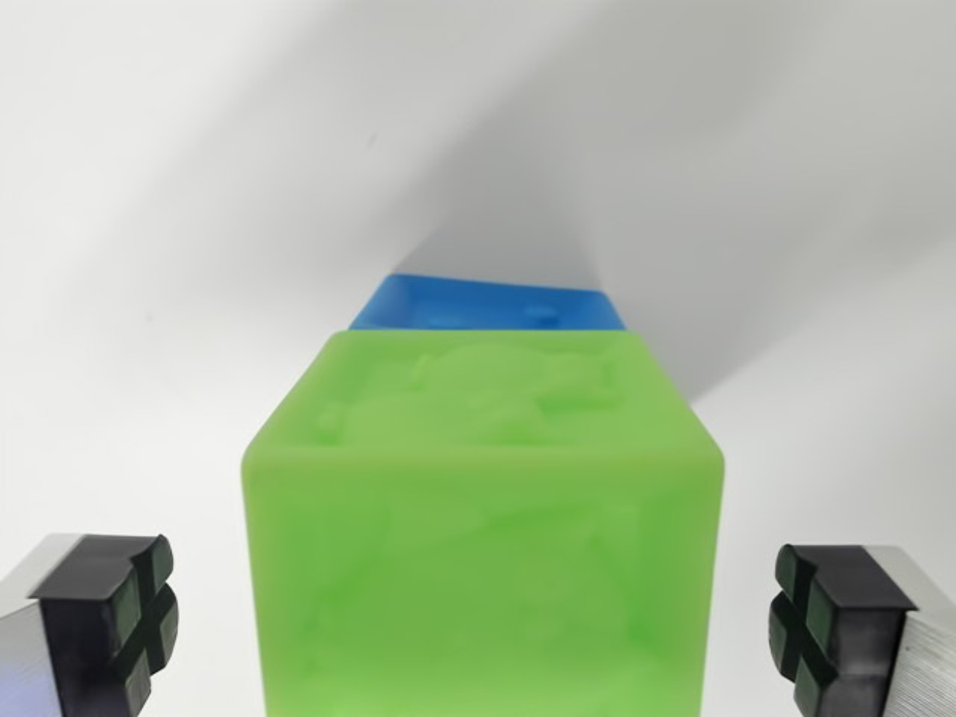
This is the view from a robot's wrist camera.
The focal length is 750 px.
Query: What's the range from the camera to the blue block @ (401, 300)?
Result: 16.6 cm
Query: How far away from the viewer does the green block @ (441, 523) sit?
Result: 8.6 cm
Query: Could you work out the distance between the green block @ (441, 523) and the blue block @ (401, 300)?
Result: 8.7 cm
